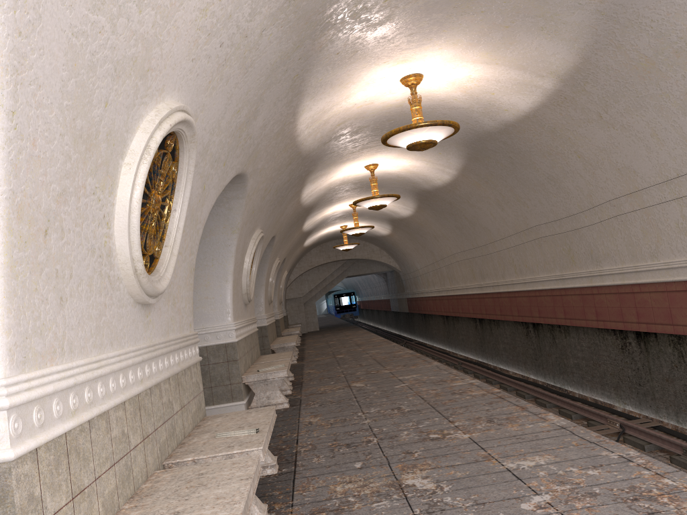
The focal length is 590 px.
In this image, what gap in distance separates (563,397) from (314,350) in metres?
7.72

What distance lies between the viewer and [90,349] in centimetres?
271

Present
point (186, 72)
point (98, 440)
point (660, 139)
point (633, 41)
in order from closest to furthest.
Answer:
1. point (98, 440)
2. point (186, 72)
3. point (633, 41)
4. point (660, 139)

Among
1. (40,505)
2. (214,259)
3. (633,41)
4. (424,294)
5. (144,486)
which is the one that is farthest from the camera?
(424,294)

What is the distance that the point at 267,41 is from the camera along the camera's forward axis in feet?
14.8

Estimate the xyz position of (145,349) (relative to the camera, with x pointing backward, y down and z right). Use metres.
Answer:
(-3.57, 0.55, -1.19)

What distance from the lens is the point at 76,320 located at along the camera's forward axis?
2569 millimetres

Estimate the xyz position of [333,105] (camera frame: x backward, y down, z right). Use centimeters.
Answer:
(-756, -193, -12)

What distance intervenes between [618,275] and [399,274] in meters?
20.1

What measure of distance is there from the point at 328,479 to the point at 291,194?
697 centimetres

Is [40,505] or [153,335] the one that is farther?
[153,335]

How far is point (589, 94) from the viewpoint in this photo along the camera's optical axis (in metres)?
7.02

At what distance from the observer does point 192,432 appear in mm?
4426

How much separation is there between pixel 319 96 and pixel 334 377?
5.33 m

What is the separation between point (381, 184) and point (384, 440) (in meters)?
9.78

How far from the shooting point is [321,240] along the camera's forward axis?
81.1 ft

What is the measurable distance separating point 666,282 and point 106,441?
7167 millimetres

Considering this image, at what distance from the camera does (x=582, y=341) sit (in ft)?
34.3

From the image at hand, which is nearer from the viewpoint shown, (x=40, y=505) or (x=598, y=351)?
(x=40, y=505)

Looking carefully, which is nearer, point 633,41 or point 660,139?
point 633,41

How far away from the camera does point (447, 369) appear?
945cm

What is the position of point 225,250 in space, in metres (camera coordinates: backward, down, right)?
(-7.79, -0.09, -1.55)

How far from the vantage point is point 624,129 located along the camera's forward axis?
711cm
